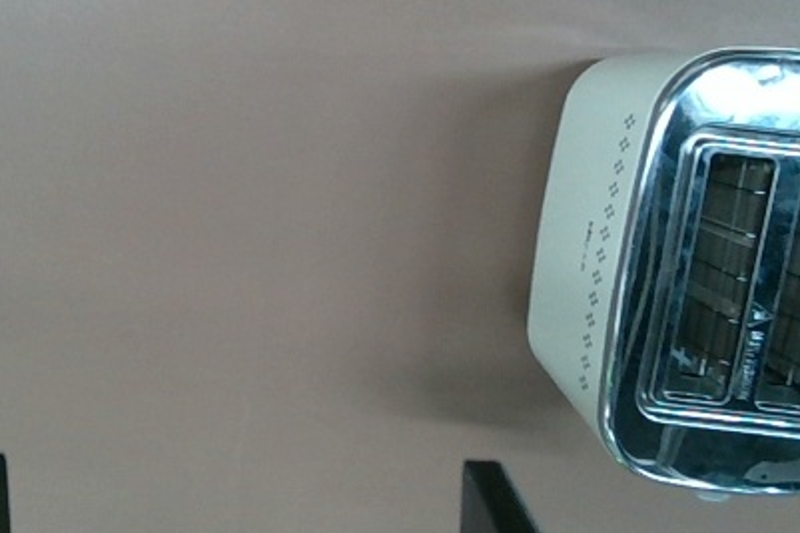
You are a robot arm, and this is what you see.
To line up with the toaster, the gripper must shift right.
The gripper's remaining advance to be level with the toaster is 10.9 in.
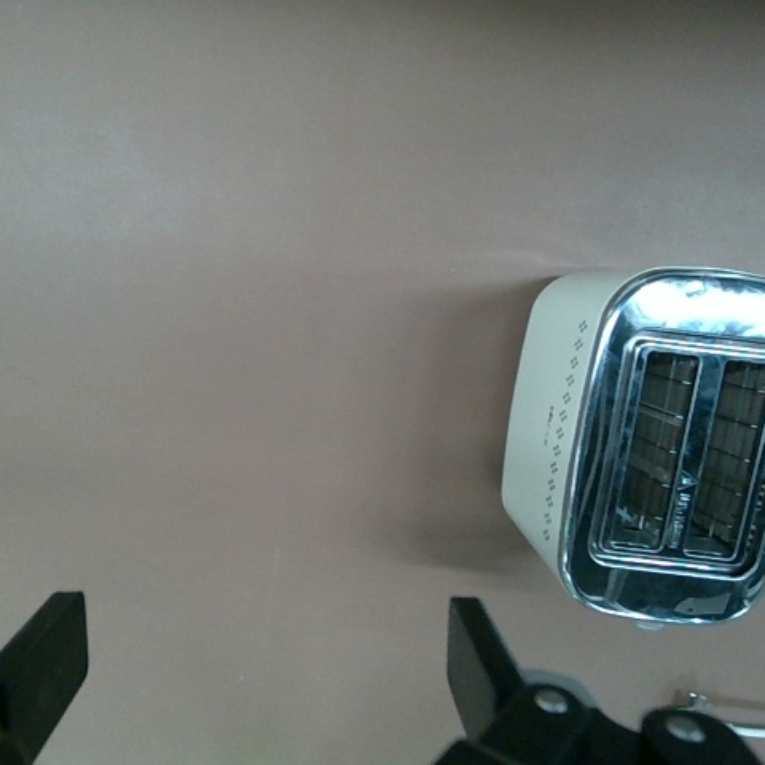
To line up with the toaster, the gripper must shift right.
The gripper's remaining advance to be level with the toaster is 10.8 in.
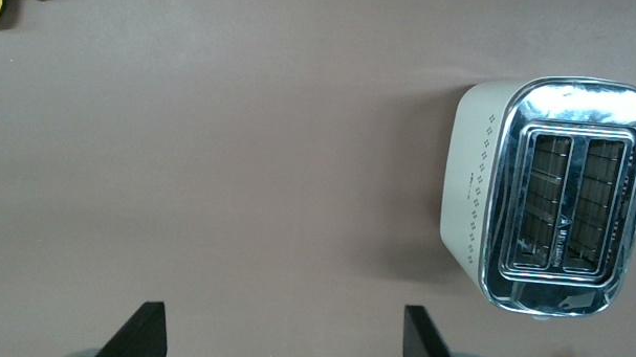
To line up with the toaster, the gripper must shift right.
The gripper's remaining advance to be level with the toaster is 10.7 in.
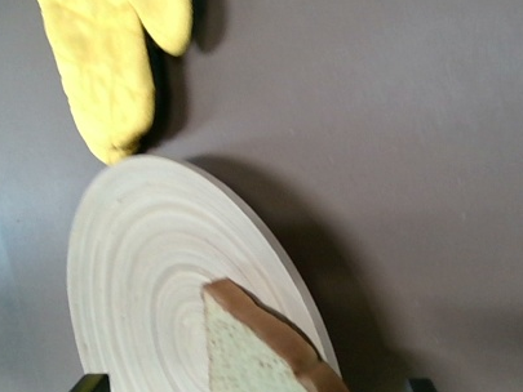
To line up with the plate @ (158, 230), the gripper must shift left.
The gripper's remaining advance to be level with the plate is 8.5 in.
